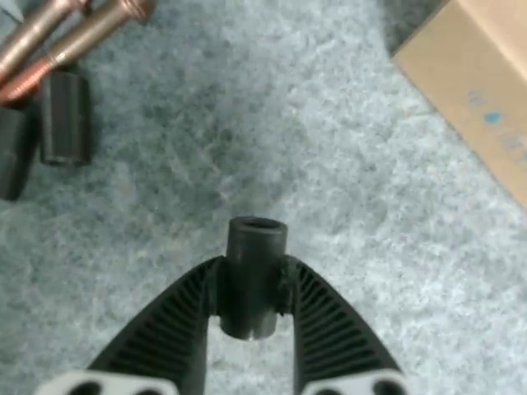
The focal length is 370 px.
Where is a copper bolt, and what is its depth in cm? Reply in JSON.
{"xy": [43, 20], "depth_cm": 15.0}
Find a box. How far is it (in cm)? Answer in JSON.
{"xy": [465, 57], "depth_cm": 14.0}
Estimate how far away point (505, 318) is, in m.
0.172
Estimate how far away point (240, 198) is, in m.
0.161
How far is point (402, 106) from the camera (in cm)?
17.4
